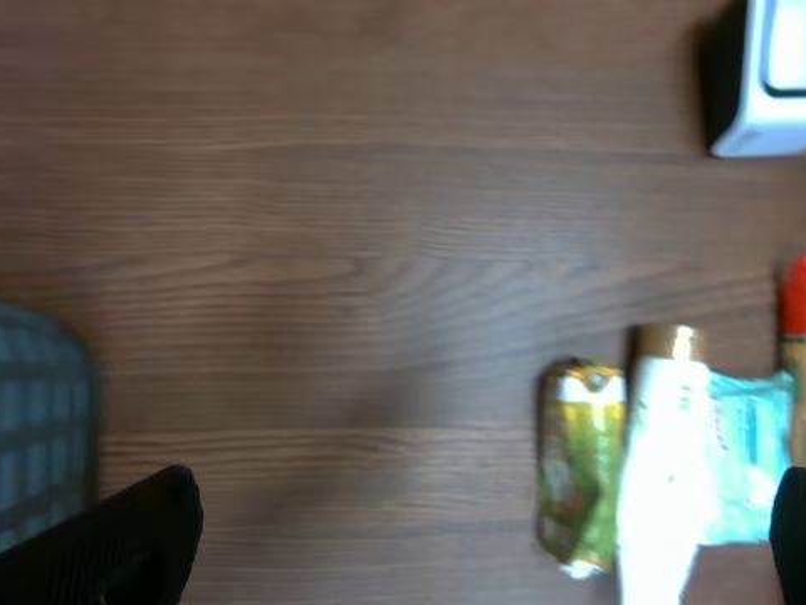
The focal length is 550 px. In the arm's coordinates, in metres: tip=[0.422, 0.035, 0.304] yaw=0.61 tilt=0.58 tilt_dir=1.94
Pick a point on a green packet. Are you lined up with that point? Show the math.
Green packet: at (581, 414)
Spot straight below the gripper: (409, 393)
Gap right in the picture ≈ 0.112 m
Gap up in the picture ≈ -0.009 m
Picture right, in the arm's axes = (cos(yaw), sin(yaw)) = (cos(0.61), sin(0.61)) = (0.820, 0.573)
Picture up, in the arm's axes = (-sin(yaw), cos(yaw)) = (-0.573, 0.820)
Move = gap right * picture right + gap up * picture up = 0.112 * (0.820, 0.573) + (-0.009) * (-0.573, 0.820) = (0.097, 0.057) m
Goal = tip + move = (0.422, 0.035) + (0.097, 0.057) = (0.519, 0.092) m
Distance to move = sqrt(0.097^2 + 0.057^2) = 0.113 m
Lined up (within 0.02 m)? 0.113 >= 0.02, so no
